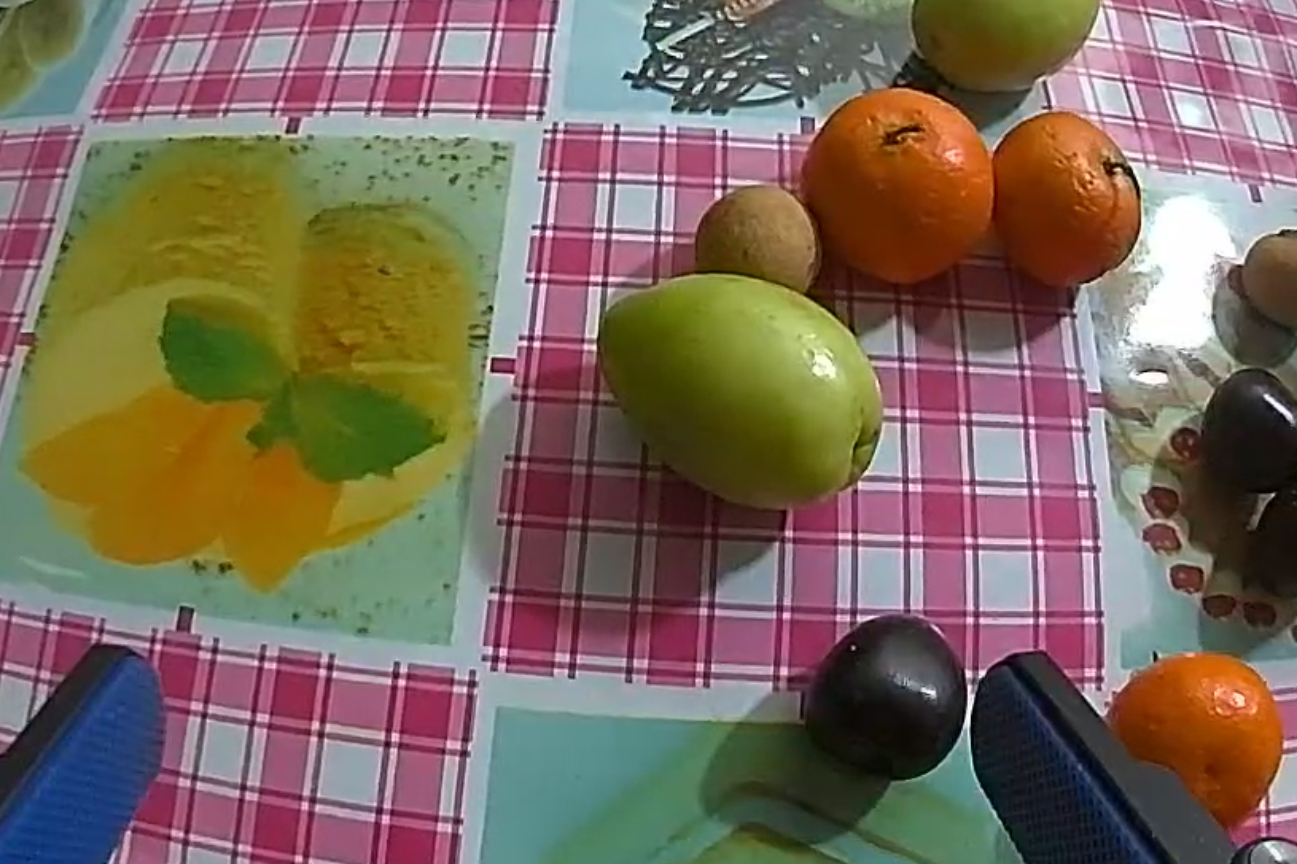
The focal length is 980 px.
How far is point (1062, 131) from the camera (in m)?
0.180
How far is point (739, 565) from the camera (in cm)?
18.3
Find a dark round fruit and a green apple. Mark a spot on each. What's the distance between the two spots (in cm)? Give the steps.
Dark round fruit: at (882, 707), depth ≈ 15.0 cm
Green apple: at (742, 384), depth ≈ 16.0 cm
Offset in the image plane ≈ 5.9 cm
Depth offset = 16.0 - 15.0 = 1.0 cm
Straight-line distance = √(offset in the image plane² + depth offset²) = √(5.9² + 1.0²) = 6.0 cm
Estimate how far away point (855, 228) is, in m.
0.186
